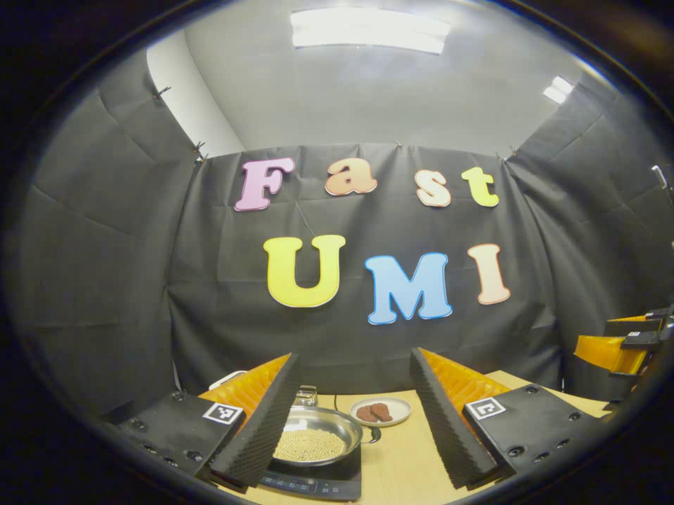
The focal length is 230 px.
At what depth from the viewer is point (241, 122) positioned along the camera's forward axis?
2.160 meters

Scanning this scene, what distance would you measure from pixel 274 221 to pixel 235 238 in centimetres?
20.6

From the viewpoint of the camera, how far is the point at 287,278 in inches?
35.48

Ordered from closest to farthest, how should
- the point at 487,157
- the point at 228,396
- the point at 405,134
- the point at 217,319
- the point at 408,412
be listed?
the point at 228,396, the point at 408,412, the point at 217,319, the point at 487,157, the point at 405,134

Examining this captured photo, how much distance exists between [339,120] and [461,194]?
6.386ft

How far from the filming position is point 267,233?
3.217 ft

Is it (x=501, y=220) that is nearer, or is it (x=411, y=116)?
(x=501, y=220)

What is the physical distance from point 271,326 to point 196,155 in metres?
1.335

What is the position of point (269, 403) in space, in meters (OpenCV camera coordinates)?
(-0.033, 0.080, 0.079)

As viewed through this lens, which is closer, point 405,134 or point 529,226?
point 529,226

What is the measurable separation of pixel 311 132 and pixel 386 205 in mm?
2064

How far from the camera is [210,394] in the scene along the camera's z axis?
0.244 feet

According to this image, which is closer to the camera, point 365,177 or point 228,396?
point 228,396

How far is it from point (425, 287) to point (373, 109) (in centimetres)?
230.2

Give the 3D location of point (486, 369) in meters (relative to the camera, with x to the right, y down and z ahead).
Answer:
(0.688, 0.619, 0.731)

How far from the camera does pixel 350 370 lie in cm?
80.5

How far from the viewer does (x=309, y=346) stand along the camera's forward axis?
0.833m

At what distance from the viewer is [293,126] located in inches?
90.66

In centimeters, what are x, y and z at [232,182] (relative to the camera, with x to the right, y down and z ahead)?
(-59.0, -44.9, 110.8)

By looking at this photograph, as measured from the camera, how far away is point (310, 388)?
27.12 inches

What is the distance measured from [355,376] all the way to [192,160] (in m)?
1.658

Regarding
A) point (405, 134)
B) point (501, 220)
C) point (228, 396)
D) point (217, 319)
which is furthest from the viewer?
point (405, 134)

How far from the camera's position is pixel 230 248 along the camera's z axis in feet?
3.123
